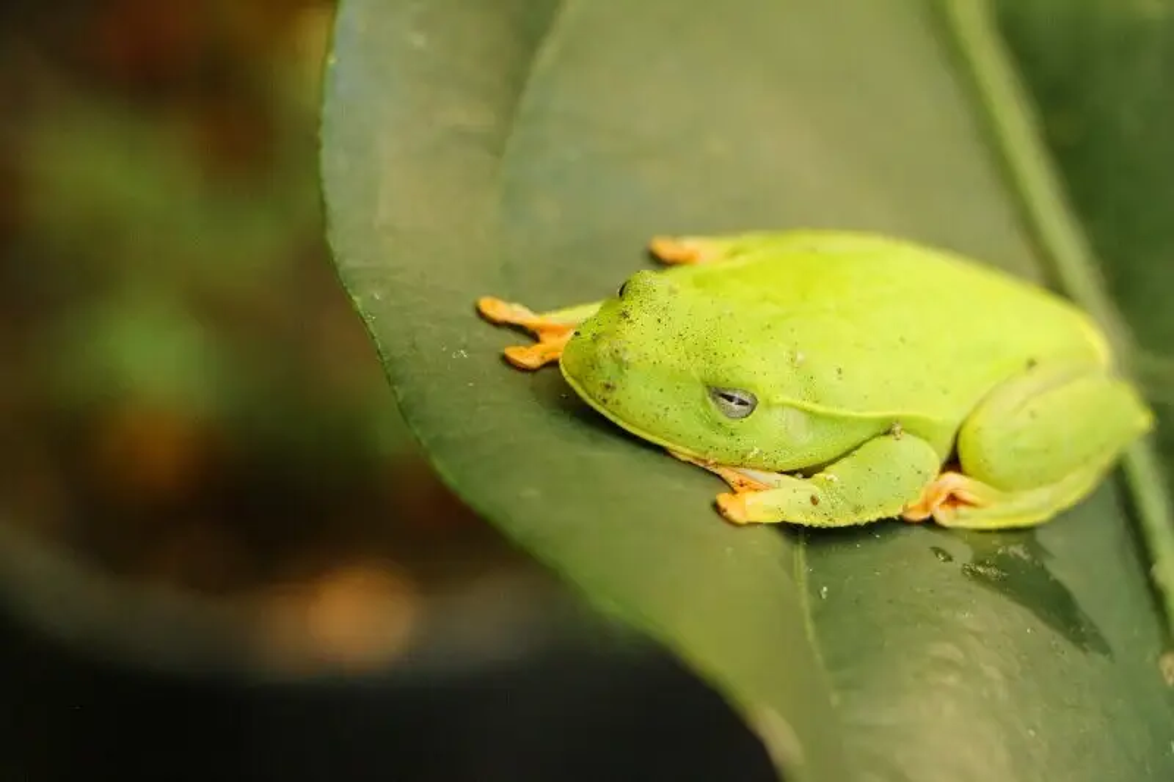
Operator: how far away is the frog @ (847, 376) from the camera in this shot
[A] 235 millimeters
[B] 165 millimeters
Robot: B
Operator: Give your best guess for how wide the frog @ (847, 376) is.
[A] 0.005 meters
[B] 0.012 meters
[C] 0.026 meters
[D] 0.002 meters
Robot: C
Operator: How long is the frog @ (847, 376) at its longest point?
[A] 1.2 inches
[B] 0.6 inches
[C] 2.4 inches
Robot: C
